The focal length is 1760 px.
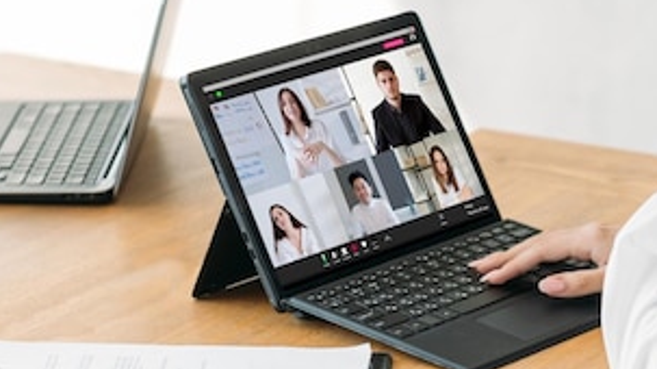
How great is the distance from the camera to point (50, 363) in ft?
4.92

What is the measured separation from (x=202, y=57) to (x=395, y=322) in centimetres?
253

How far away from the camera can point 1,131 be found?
6.78ft

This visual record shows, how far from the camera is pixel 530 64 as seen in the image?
11.3 ft

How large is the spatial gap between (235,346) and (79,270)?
26 cm

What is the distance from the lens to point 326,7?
12.3 ft

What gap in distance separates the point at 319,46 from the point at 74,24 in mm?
2613

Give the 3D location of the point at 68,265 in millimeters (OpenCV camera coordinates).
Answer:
(-253, 79, 1735)

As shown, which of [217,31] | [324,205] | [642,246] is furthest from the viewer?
[217,31]

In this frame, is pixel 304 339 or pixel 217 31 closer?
pixel 304 339

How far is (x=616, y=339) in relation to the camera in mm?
1389

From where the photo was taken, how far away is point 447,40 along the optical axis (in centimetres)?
358

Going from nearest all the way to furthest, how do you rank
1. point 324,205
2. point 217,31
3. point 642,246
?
1. point 642,246
2. point 324,205
3. point 217,31

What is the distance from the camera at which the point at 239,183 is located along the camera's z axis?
161cm

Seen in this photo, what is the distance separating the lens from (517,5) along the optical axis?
11.2ft

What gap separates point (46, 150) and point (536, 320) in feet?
2.28

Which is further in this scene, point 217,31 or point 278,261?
point 217,31

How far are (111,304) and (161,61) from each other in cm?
49

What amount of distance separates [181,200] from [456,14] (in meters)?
1.73

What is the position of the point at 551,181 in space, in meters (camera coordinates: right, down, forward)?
(0.24, 0.00, 1.90)

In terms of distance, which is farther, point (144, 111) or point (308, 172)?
point (144, 111)

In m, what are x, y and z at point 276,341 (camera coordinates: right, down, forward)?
(-0.05, 0.14, 1.54)

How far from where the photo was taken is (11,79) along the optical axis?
2312mm
